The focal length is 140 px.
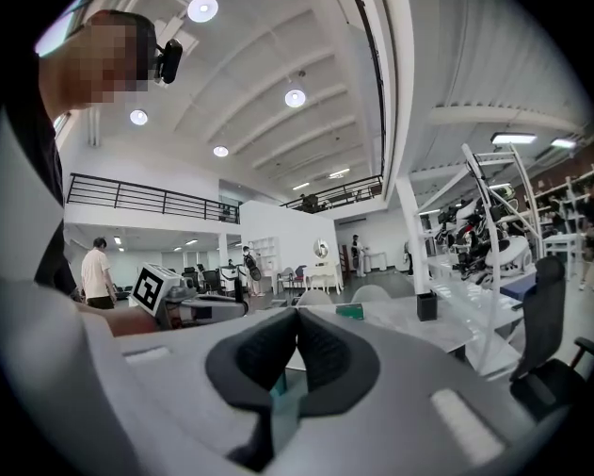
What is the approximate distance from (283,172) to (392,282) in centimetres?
758.7

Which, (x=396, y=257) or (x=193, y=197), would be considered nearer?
(x=193, y=197)

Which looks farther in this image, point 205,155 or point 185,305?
point 205,155

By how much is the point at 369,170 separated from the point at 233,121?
741.8 cm

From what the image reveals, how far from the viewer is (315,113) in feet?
15.068

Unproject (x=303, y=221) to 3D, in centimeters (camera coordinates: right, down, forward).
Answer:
(21.4, -55.2, 459.1)

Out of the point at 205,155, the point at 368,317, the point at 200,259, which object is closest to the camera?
the point at 368,317

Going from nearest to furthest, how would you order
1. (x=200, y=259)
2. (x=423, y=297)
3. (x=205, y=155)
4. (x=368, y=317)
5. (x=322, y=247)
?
(x=423, y=297)
(x=368, y=317)
(x=322, y=247)
(x=205, y=155)
(x=200, y=259)

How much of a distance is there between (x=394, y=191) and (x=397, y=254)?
318.9 centimetres

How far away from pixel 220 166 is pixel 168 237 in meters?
3.800

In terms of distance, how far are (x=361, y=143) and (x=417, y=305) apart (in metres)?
7.948

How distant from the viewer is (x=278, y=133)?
5.438 meters

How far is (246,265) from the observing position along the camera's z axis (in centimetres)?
466.6

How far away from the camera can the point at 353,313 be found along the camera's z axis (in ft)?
2.427

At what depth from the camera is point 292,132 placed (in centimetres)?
546.5

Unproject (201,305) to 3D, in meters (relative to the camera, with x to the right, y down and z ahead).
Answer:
(-0.146, 0.104, 0.183)

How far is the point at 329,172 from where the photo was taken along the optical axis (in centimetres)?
814.1

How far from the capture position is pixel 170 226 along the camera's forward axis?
376.8cm

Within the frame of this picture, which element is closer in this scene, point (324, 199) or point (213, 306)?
point (213, 306)

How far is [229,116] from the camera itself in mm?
3996

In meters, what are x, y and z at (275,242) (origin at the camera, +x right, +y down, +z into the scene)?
(-0.762, 0.166, 4.959)

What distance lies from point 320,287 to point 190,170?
6.436m

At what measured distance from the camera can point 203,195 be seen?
5.000 m
